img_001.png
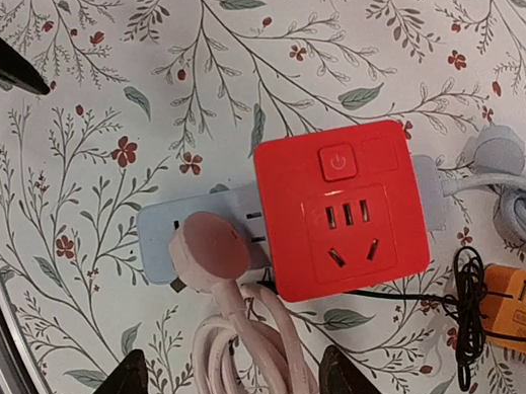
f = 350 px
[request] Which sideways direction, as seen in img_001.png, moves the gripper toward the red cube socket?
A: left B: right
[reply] B
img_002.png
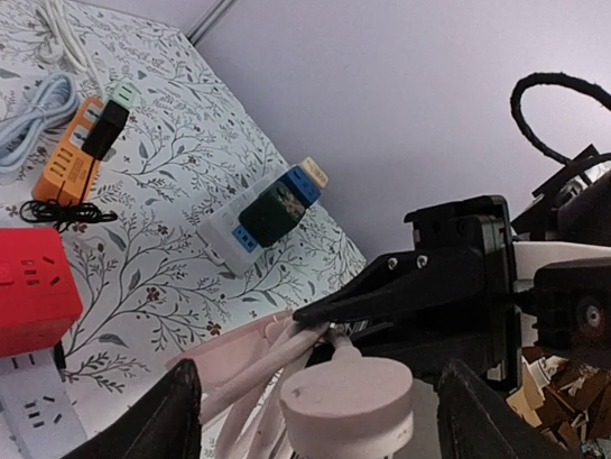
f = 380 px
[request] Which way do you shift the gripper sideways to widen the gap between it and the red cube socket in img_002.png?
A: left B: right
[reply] B
